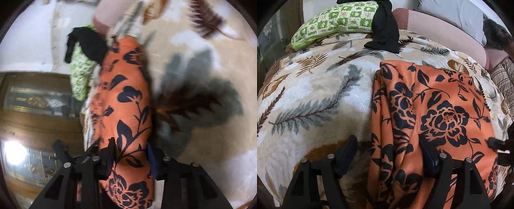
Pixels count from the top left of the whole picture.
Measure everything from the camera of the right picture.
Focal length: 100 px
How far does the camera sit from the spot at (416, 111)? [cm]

Approximately 11.0 centimetres

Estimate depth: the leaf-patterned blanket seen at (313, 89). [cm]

Approximately 16.2 centimetres

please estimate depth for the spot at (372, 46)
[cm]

Approximately 26.7 centimetres

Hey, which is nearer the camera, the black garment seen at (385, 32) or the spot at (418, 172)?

The spot at (418, 172)

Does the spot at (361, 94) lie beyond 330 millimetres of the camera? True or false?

False

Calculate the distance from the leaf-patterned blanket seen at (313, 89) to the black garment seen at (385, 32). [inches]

Approximately 12.5 inches

